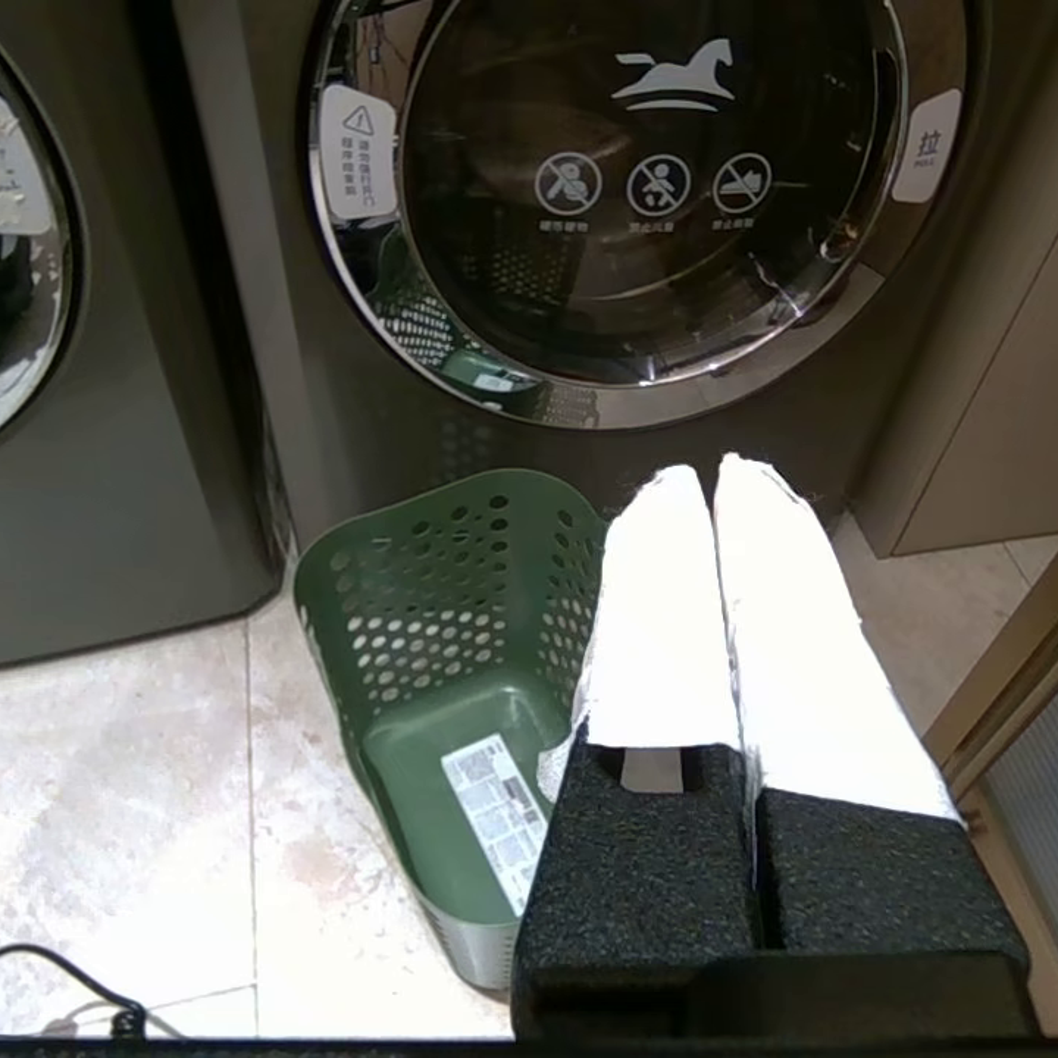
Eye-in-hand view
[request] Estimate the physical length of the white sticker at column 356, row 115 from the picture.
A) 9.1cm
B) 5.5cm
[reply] A
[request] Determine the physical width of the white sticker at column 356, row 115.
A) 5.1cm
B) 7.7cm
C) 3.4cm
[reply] A
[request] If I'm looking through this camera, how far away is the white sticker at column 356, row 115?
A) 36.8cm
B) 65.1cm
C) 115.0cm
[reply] B
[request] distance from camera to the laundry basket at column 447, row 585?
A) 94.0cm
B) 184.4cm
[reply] A
